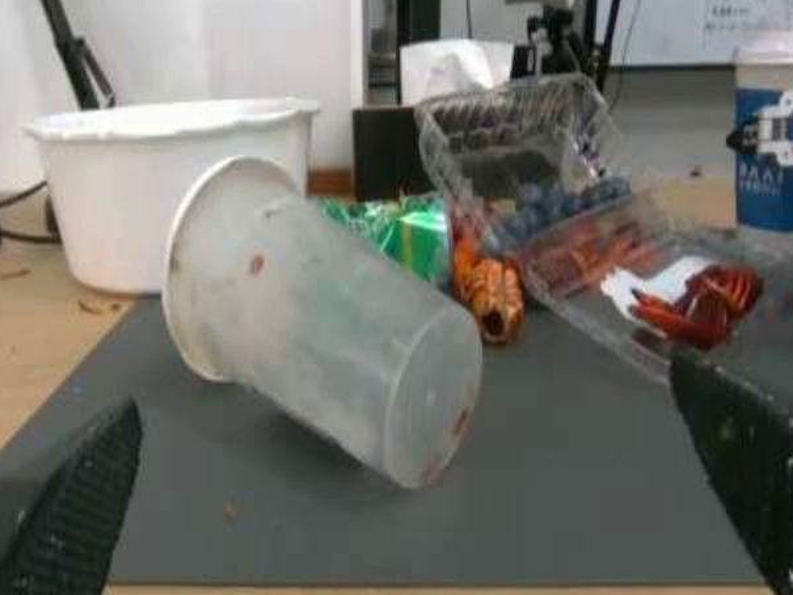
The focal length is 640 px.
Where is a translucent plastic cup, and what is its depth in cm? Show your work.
Location: (281, 304)
Opposite edges: (175, 221), (460, 441)
Span in the image = sqrt((460 - 175)^2 + (441 - 221)^2) = 360 px
Actual span: about 15.2 cm
Depth = focal length * actual span / span in the image = 640 * 15.2 / 360 = 27.0 cm
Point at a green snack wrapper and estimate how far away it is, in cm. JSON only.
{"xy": [408, 230], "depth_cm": 40.4}
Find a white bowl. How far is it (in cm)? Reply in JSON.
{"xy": [123, 164], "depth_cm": 41.9}
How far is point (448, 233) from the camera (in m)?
0.41
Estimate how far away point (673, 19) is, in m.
2.33
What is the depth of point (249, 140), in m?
0.44
